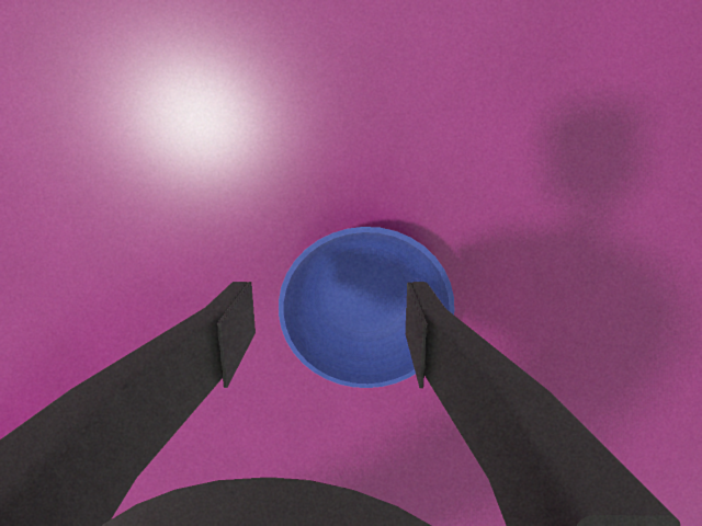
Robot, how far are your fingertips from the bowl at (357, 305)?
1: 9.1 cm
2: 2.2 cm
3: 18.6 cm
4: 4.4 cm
1
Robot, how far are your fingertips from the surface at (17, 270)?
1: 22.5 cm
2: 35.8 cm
1
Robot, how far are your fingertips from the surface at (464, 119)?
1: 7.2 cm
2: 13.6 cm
2
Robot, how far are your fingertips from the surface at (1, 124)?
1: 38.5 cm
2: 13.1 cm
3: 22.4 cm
3
